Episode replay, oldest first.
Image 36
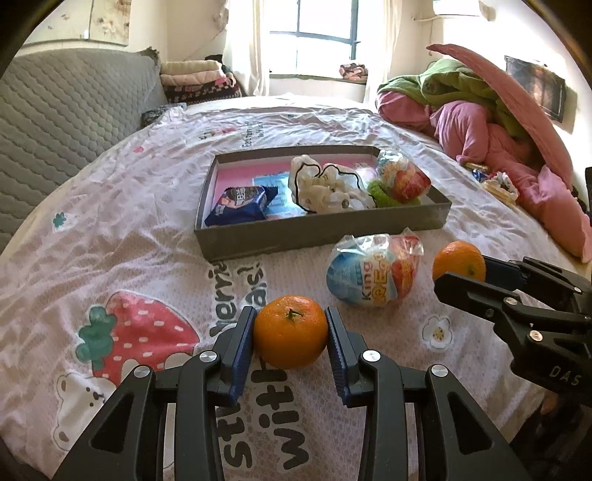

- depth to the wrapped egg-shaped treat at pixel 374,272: 14.0 cm
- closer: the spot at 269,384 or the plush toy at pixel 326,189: the spot at 269,384
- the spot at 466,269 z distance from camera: 10.6 cm
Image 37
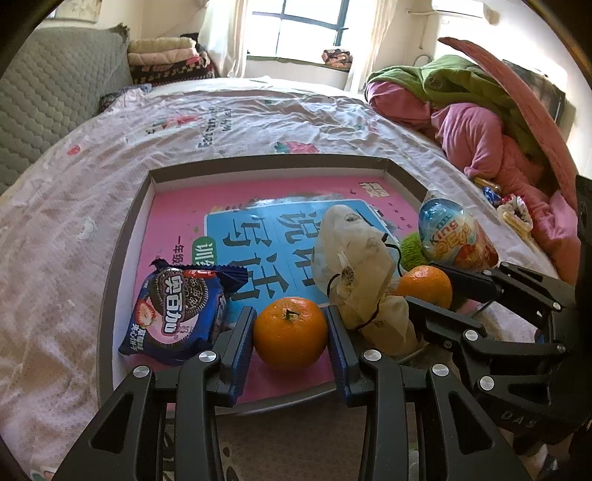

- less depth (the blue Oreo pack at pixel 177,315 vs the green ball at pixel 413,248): the blue Oreo pack
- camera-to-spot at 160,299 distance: 10.8 cm
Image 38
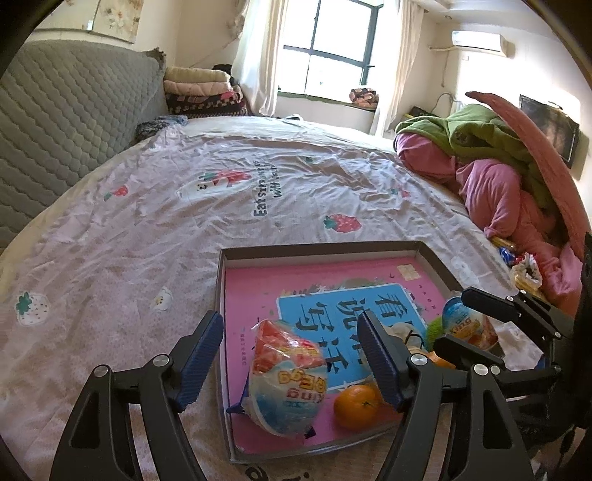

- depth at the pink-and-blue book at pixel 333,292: 26.5 cm
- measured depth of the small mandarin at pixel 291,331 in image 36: 9.5 cm
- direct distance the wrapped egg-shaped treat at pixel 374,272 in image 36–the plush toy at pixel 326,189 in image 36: 11.1 cm
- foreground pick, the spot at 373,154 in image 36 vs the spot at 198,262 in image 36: the spot at 198,262 in image 36
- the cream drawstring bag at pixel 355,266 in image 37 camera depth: 9.6 cm
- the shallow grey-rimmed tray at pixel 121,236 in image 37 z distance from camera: 13.2 cm
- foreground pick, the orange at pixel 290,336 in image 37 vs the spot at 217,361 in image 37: the spot at 217,361 in image 37
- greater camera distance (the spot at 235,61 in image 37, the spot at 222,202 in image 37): the spot at 235,61 in image 37
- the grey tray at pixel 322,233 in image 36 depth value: 21.8 cm
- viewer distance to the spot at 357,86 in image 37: 214.5 cm
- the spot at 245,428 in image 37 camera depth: 9.1 cm
